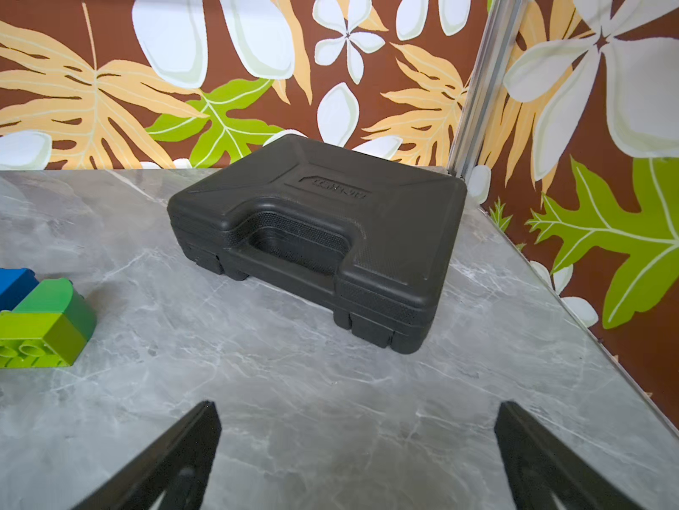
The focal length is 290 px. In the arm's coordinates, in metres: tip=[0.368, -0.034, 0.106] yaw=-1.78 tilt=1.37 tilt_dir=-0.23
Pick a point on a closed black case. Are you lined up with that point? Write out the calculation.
Closed black case: pixel (325, 239)
Spot straight below the gripper: (345, 504)
Offset right in the picture ~ -0.024 m
Offset up in the picture ~ 0.145 m
Picture right, in the arm's axes = (cos(yaw), sin(yaw)) = (cos(-1.78), sin(-1.78)) = (-0.208, -0.978)
Picture up, in the arm's axes = (-sin(yaw), cos(yaw)) = (0.978, -0.208)
Move = offset right * picture right + offset up * picture up = -0.024 * (-0.208, -0.978) + 0.145 * (0.978, -0.208) = (0.147, -0.007) m
Target = tip + move = (0.368, -0.034) + (0.147, -0.007) = (0.515, -0.041) m
Distance to move = sqrt(0.147**2 + (-0.007)**2) = 0.147 m
Lined up (within 0.02 m)? 0.147 >= 0.02, so no
